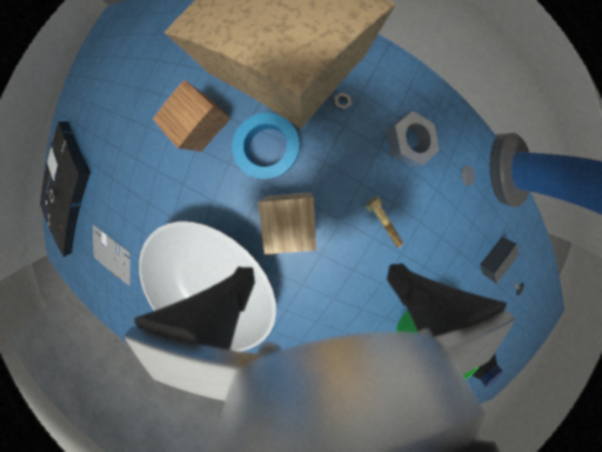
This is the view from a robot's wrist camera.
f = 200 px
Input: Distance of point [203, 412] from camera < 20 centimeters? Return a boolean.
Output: false
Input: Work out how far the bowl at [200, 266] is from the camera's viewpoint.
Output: 17.7 centimeters
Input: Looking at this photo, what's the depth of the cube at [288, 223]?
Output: 13.2 centimeters
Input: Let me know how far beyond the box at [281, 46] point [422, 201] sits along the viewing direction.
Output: 9.4 centimeters
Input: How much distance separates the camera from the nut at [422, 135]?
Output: 13.9 centimeters
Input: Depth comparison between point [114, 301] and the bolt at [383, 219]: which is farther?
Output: point [114, 301]
